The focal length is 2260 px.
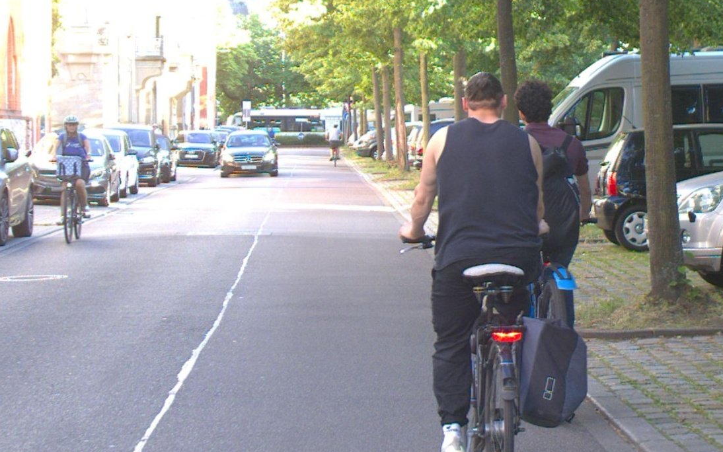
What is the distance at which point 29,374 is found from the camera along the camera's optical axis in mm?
14187

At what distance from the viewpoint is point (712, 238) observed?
62.5 ft

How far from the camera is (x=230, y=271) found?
24149mm

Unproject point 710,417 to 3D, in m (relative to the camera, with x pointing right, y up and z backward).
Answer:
(1.84, -1.00, -11.98)

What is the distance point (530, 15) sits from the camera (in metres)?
29.2

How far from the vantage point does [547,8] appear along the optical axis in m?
28.7

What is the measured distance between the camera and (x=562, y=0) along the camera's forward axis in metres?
28.7

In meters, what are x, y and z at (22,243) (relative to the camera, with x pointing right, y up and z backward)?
(-4.35, -0.23, -29.14)

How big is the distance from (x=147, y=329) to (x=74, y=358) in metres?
2.29

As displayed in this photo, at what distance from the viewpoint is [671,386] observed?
13466mm

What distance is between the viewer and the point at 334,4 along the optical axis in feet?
214

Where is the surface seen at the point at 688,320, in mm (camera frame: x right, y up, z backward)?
(2381, -683, -16502)

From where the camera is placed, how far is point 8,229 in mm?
28815
